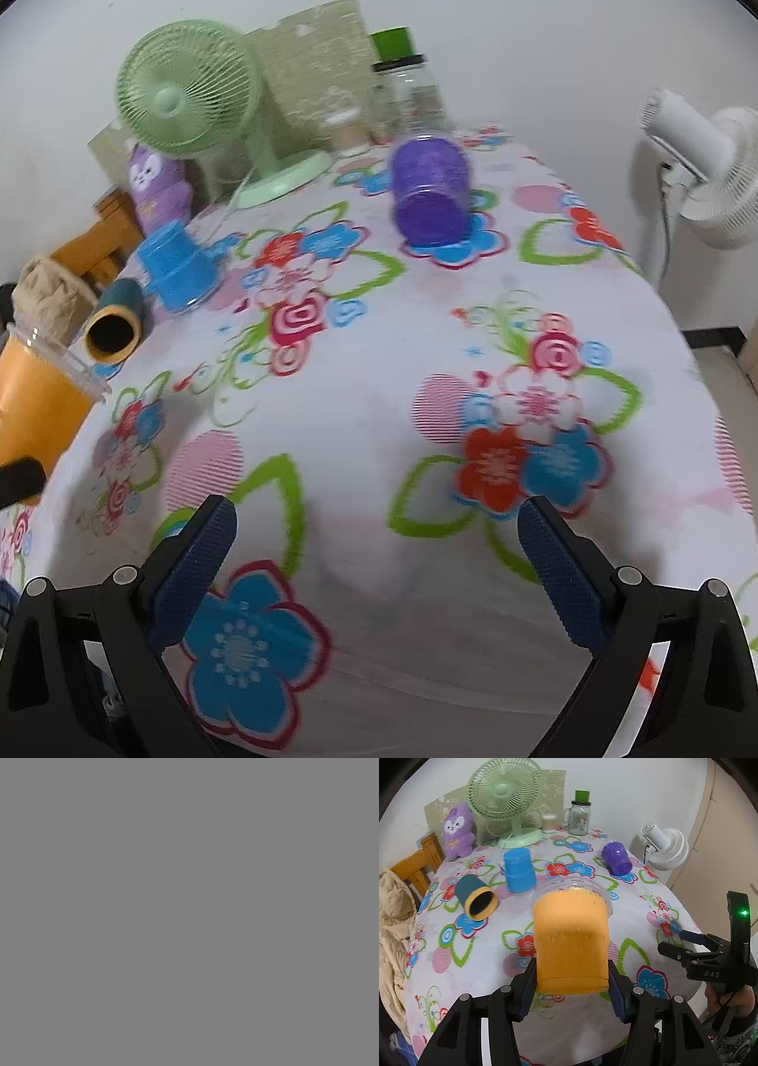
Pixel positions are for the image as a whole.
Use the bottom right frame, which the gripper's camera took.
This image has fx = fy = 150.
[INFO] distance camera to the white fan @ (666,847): 57.0 centimetres
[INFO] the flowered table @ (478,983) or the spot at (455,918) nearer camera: The flowered table @ (478,983)
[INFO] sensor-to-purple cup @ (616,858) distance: 31.0 centimetres
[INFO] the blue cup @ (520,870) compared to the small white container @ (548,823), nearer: The blue cup
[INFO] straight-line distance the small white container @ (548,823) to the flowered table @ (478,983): 56.3 centimetres
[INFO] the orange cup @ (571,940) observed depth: 9.1 centimetres
